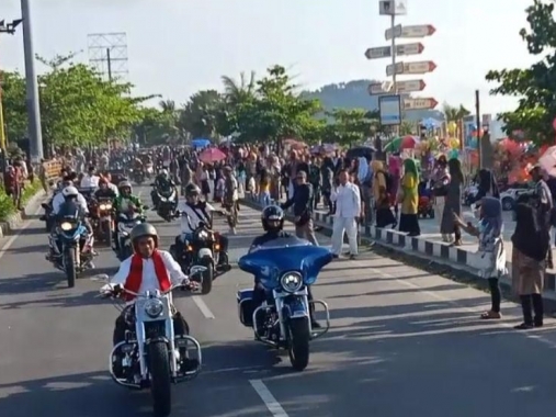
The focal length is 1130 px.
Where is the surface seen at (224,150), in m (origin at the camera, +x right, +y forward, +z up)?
(-2.23, 46.92, 2.39)

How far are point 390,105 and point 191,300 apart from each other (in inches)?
683

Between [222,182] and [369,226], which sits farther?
[222,182]

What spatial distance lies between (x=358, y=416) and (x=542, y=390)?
1.68 metres

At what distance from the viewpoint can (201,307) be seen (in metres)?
14.3

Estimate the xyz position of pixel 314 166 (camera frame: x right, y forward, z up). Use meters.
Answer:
(1.01, 31.59, 1.18)

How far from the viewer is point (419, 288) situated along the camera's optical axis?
1569 centimetres

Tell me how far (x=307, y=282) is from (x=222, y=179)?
20350 mm

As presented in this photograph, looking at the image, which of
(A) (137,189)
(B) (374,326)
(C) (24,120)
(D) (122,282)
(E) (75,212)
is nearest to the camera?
(D) (122,282)

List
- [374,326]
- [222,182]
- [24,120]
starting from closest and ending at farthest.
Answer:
[374,326], [222,182], [24,120]

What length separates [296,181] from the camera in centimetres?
1883

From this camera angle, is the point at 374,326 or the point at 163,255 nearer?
the point at 163,255

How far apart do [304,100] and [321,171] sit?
73.8 feet

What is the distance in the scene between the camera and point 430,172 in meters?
29.1

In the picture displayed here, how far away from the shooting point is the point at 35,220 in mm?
34129

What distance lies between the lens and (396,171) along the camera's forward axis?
25158mm

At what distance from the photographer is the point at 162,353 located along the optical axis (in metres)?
8.18

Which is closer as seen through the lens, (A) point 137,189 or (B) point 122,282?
(B) point 122,282

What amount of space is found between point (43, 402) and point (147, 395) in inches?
33.2

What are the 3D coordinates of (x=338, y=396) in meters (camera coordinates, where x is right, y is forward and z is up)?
(0.47, 8.82, -1.47)

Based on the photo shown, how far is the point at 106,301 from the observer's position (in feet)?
49.5

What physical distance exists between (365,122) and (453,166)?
41.4 metres

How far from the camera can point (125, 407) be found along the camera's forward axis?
28.9 ft
